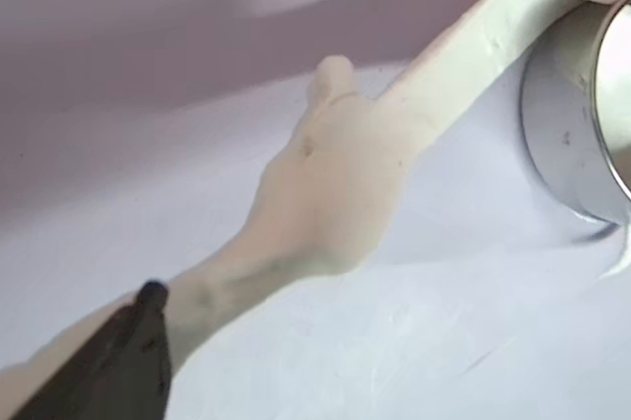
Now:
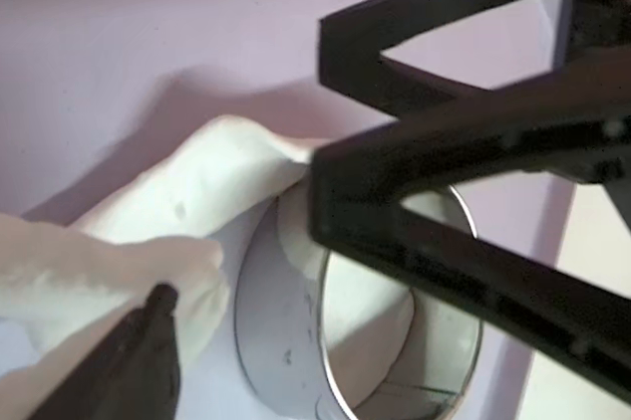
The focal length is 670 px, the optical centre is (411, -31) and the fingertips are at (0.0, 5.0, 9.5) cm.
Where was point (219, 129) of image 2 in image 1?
out of view
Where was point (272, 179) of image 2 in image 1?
[553, 11]
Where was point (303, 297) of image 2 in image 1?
[579, 107]
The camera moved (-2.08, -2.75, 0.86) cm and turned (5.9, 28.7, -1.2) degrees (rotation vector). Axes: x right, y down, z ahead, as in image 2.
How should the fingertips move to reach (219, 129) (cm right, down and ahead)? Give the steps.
In image 1: out of view, so can't triangulate
Depth by eye ≈ 16.8 cm
Right of the camera ≈ -4.8 cm
Down from the camera ≈ 3.8 cm
From the fingertips = (right, down, depth) − fingertips = (-4.8, 3.8, 16.8) − (0.0, 5.0, 9.5) = (-4.8, -1.2, 7.3) cm
Would closing now pinch that exact spot? no
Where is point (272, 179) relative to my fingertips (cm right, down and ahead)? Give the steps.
In image 1: (553, 11)
Lens distortion: small, but non-square pixels can throw off triangulation
Depth by eye ≈ 18.5 cm
Right of the camera ≈ -3.8 cm
Down from the camera ≈ 5.4 cm
From the fingertips = (right, down, depth) − fingertips = (-3.8, 5.4, 18.5) − (0.0, 5.0, 9.5) = (-3.8, 0.4, 9.0) cm
Would closing now pinch that exact spot? no
